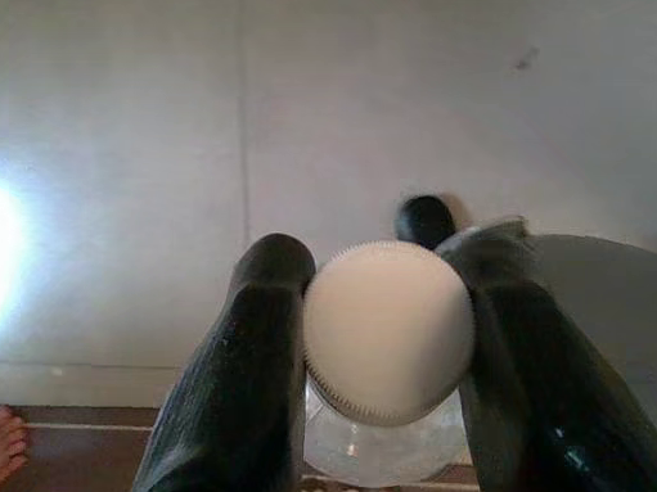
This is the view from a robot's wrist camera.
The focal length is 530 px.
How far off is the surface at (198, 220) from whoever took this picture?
about 64.2 cm

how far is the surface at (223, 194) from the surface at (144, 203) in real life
about 10.1 cm

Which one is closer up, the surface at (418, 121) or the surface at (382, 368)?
the surface at (382, 368)

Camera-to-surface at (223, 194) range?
about 63.4 cm

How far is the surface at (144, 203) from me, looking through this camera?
about 64.9 cm

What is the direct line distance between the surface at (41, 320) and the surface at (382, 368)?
about 72.9 cm

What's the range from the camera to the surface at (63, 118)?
about 63.4 cm

